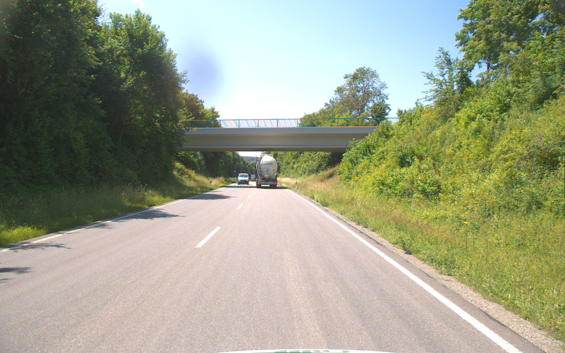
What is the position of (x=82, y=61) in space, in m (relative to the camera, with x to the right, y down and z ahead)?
(-9.21, -4.84, 21.43)

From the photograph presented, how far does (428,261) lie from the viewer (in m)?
9.07

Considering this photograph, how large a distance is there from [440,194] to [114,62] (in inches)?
979

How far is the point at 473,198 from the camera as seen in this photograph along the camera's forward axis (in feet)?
61.0

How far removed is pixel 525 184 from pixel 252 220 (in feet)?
27.9

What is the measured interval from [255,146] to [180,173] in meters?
10.2

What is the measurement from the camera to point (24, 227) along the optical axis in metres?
12.6

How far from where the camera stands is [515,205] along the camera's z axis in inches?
573

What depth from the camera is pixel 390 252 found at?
9.67m

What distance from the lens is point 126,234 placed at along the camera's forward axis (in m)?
12.3

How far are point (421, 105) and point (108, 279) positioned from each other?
38960 millimetres

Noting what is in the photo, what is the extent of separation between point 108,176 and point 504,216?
78.3ft

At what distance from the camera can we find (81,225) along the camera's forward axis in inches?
578

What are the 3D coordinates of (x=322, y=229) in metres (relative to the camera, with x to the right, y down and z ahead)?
(1.03, 1.53, 13.76)

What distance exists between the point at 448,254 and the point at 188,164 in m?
69.8

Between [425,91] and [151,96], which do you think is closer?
[151,96]

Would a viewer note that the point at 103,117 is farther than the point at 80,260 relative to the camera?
Yes

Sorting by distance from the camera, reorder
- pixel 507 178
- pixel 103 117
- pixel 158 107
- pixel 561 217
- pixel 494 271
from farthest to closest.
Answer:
pixel 158 107, pixel 103 117, pixel 507 178, pixel 561 217, pixel 494 271

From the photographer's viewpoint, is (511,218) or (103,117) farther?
(103,117)

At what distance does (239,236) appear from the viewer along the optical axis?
1184 centimetres

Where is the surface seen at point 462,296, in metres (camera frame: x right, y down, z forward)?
(2.28, 1.53, 6.20)

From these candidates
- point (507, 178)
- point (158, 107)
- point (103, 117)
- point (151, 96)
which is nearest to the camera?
point (507, 178)

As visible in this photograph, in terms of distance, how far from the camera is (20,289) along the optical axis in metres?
6.50
